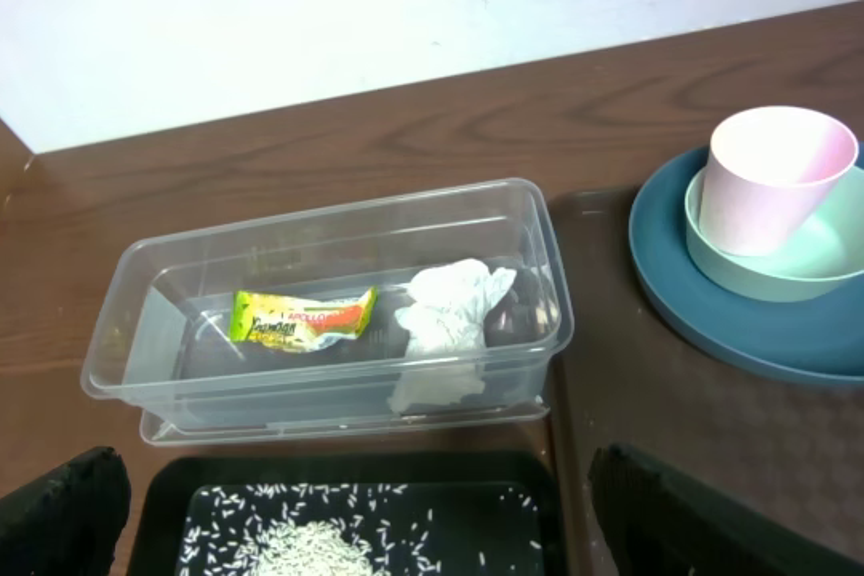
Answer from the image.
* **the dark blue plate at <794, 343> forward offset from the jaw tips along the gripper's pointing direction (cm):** 22.2
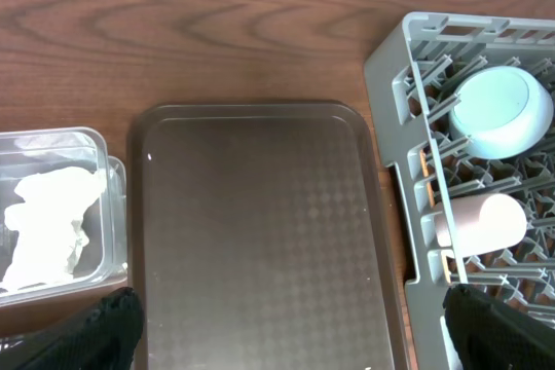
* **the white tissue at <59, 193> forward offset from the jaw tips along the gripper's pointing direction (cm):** 21.9
